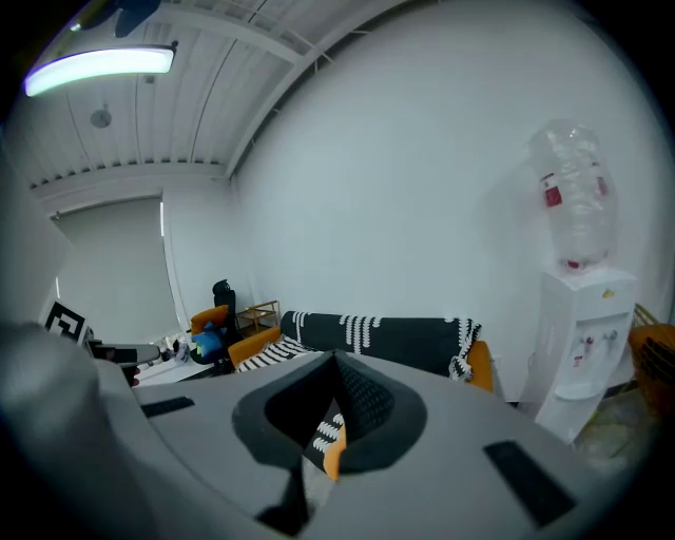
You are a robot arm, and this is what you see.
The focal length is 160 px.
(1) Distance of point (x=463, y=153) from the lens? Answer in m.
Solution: 0.472 metres
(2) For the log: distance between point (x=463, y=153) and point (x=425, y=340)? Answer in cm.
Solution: 85.7 centimetres
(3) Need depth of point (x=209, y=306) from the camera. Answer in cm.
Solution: 162.8 centimetres
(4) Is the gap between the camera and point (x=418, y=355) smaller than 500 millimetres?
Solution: no
